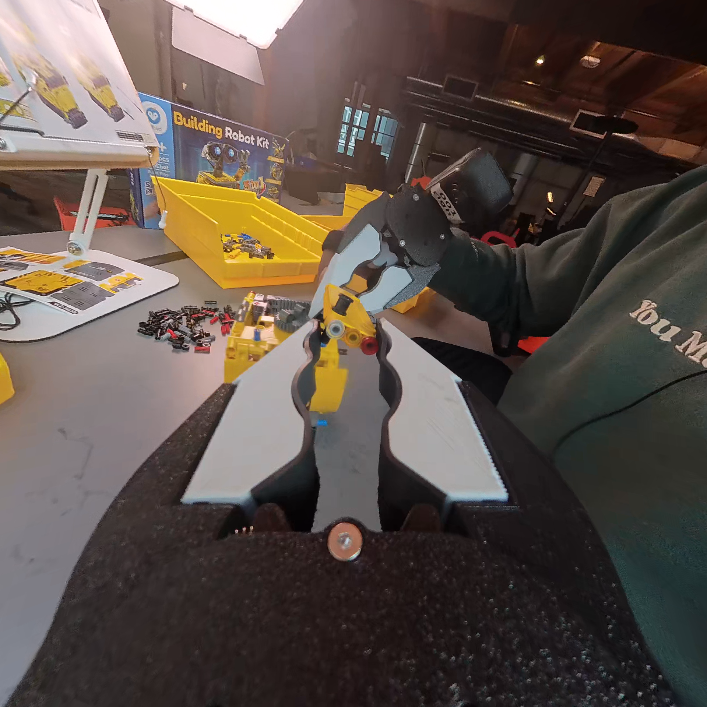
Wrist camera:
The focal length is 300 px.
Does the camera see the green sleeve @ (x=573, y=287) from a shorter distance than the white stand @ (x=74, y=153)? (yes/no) No
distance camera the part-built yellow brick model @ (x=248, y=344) Roughly 8.2 in.
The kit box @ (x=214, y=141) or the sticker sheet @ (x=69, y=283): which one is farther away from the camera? I'd go with the kit box.
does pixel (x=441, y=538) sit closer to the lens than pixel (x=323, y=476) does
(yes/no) Yes
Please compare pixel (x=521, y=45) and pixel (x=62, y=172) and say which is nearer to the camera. Pixel (x=62, y=172) is closer.
